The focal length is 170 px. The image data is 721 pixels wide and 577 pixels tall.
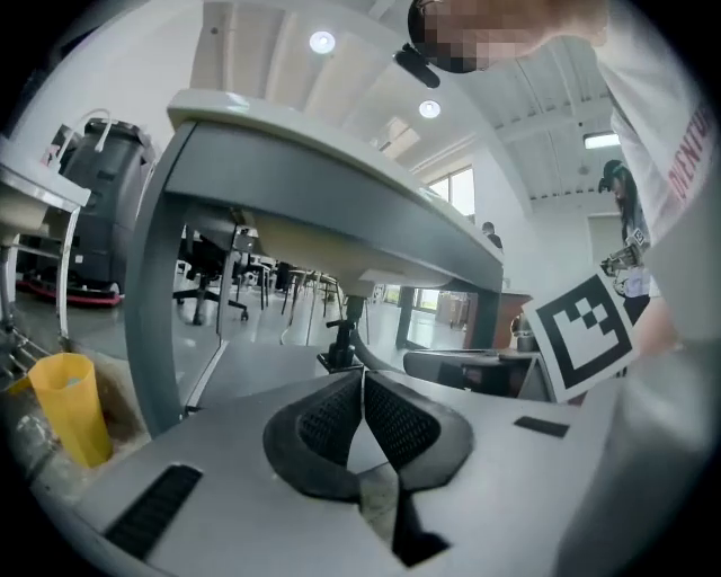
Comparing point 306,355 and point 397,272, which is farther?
point 306,355

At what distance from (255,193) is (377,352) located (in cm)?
57.3

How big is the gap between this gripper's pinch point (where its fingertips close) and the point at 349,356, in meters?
0.190

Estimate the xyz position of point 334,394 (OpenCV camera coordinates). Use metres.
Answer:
(-0.014, 0.054, 0.077)

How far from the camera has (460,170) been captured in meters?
3.912

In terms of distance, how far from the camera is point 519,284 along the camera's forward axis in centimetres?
247.1

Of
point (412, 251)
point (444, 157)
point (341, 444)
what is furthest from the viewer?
point (444, 157)

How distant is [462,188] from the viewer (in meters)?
3.892

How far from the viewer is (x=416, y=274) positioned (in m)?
0.324

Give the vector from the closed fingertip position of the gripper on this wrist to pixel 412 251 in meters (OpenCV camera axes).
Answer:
(0.059, -0.100, 0.104)

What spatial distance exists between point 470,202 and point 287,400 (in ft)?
16.892

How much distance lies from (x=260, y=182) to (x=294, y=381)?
332 mm

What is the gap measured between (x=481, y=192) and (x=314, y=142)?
471.2 cm

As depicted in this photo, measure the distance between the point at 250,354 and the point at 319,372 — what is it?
0.179 meters

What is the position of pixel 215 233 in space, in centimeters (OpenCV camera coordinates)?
(-26.3, -9.7, 24.3)

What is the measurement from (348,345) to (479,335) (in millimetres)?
386

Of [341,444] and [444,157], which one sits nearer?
[341,444]

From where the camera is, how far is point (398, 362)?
492 millimetres

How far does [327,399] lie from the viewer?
7.2 centimetres

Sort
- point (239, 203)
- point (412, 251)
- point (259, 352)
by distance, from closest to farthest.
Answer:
point (239, 203)
point (412, 251)
point (259, 352)

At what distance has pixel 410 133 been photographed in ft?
12.377

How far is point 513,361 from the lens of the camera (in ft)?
0.282

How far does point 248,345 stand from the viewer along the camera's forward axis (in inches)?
15.82

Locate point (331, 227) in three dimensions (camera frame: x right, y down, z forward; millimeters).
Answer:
(-29, -59, 157)

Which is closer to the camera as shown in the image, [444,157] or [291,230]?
[291,230]

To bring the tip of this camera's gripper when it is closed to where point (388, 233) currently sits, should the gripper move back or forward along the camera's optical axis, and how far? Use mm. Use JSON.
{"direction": "forward", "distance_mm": 81}

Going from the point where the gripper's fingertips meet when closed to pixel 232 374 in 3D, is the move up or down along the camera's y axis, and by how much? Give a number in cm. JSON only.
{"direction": "down", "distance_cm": 11.3}
